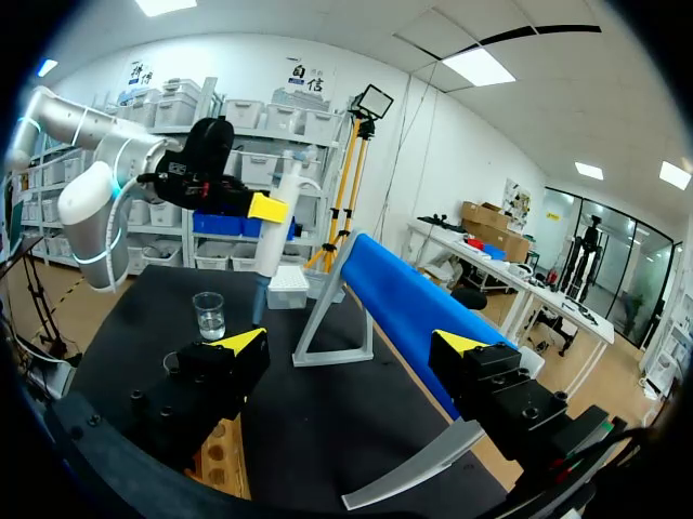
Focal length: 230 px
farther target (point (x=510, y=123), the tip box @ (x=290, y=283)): point (x=510, y=123)
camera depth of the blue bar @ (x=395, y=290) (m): 0.23
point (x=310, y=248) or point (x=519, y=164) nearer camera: point (x=310, y=248)
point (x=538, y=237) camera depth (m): 4.15
